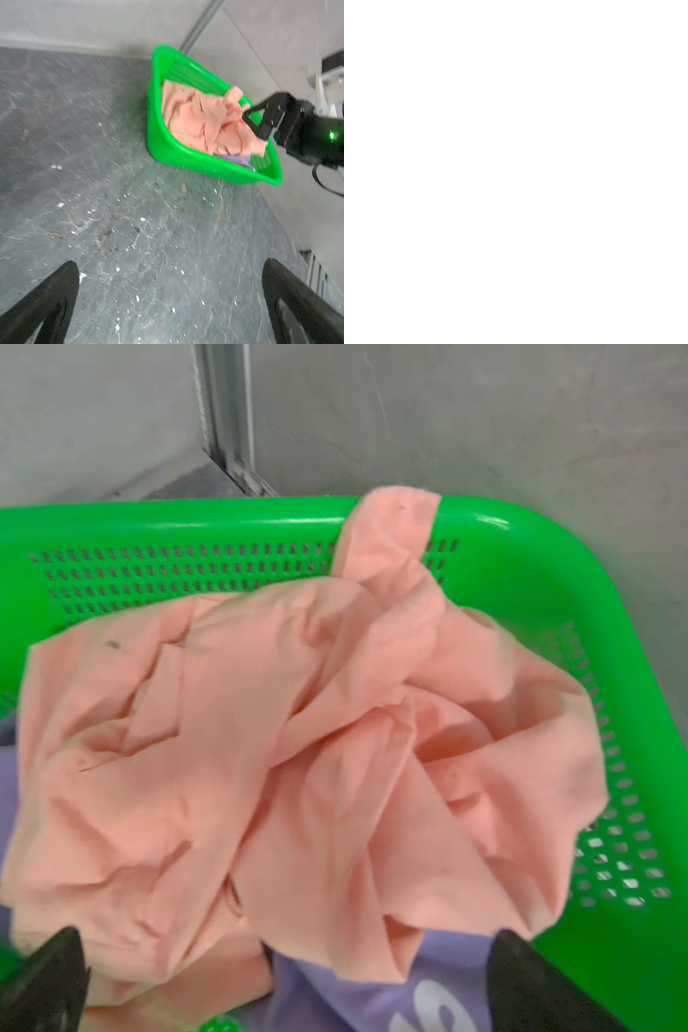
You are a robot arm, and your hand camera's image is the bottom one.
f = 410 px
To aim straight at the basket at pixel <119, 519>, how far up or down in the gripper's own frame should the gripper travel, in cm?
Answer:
7.5 up
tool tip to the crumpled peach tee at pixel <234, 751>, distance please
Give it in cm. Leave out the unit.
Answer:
10.8
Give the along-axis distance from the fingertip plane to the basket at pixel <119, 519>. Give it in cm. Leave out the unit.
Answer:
17.5
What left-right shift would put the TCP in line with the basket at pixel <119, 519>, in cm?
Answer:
8.6 left
